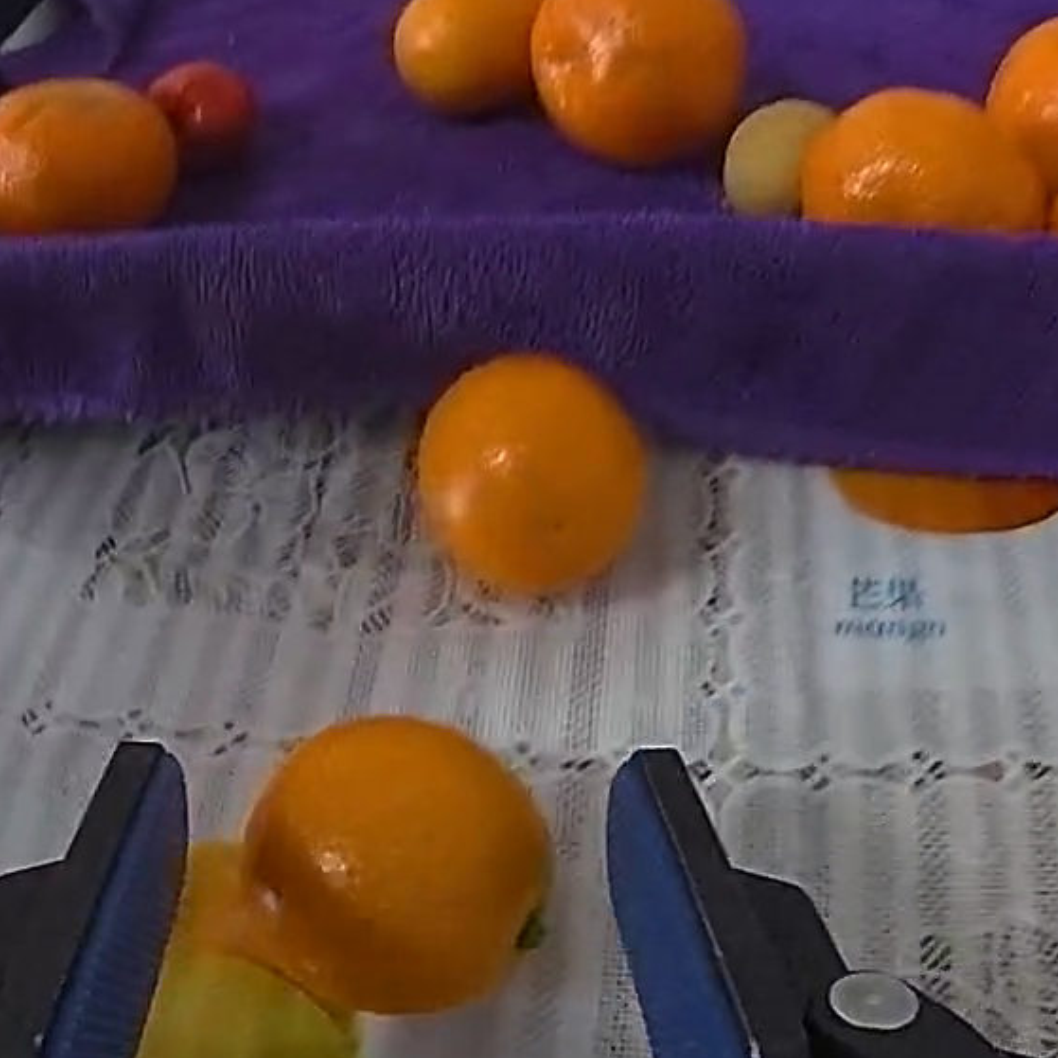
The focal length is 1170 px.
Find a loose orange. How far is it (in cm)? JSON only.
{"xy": [400, 869], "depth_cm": 10.9}
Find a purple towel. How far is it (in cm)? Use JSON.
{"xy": [850, 326], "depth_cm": 15.9}
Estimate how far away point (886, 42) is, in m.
0.26
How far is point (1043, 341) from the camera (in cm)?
15.3
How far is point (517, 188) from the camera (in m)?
0.23
